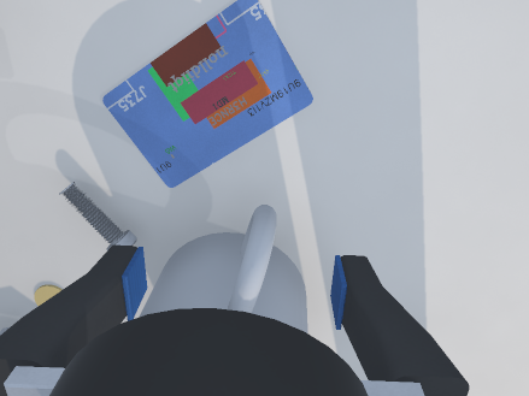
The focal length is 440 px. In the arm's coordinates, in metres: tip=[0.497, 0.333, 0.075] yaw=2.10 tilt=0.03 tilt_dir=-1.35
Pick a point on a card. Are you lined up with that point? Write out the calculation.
Card: at (210, 93)
Spot straight below the gripper: (256, 187)
Gap right in the image ≈ -0.023 m
Gap up in the image ≈ 0.046 m
Image right, in the arm's axes = (cos(yaw), sin(yaw)) = (cos(2.10), sin(2.10)) = (-0.505, 0.863)
Image up, in the arm's axes = (-sin(yaw), cos(yaw)) = (-0.863, -0.505)
Move = gap right × image right + gap up × image up = -0.023 × (-0.505, 0.863) + 0.046 × (-0.863, -0.505) = (-0.028, -0.043) m
Goal = tip + move = (0.497, 0.333) + (-0.028, -0.043) = (0.469, 0.290) m
Distance to move = √((-0.028)² + (-0.043)²) = 0.051 m
Lined up (within 0.02 m)? 0.051 ≥ 0.02, so no
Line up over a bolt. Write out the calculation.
Bolt: at (98, 218)
Spot straight below the gripper: (256, 187)
Gap right in the image ≈ -0.080 m
Gap up in the image ≈ -0.017 m
Image right, in the arm's axes = (cos(yaw), sin(yaw)) = (cos(2.10), sin(2.10)) = (-0.505, 0.863)
Image up, in the arm's axes = (-sin(yaw), cos(yaw)) = (-0.863, -0.505)
Move = gap right × image right + gap up × image up = -0.080 × (-0.505, 0.863) + (-0.017) × (-0.863, -0.505) = (0.055, -0.060) m
Goal = tip + move = (0.497, 0.333) + (0.055, -0.060) = (0.552, 0.273) m
Distance to move = √(0.055² + (-0.060)²) = 0.081 m
Lined up before the move (within 0.02 m)? 0.081 ≥ 0.02, so no
